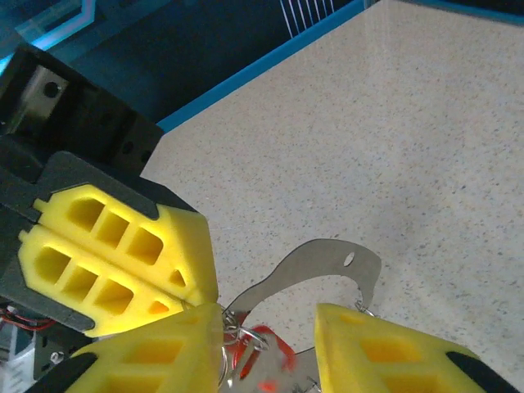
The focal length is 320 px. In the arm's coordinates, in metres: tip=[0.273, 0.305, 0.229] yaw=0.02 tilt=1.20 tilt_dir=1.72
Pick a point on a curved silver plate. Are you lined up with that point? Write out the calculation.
Curved silver plate: at (327, 258)
Going straight down, the gripper lands: below the image
Gap right in the image ≈ 0.016 m
Gap up in the image ≈ 0.040 m
Image right, in the arm's axes = (cos(yaw), sin(yaw)) = (cos(0.02), sin(0.02)) = (1.000, 0.020)
Image up, in the arm's axes = (-sin(yaw), cos(yaw)) = (-0.020, 1.000)
Move = gap right × image right + gap up × image up = 0.016 × (1.000, 0.020) + 0.040 × (-0.020, 1.000) = (0.015, 0.040) m
New position = tip + move = (0.273, 0.305) + (0.015, 0.040) = (0.288, 0.345) m
Length of the move = √(0.015² + 0.040²) = 0.043 m
Lined up (within 0.02 m)? 0.043 ≥ 0.02, so no
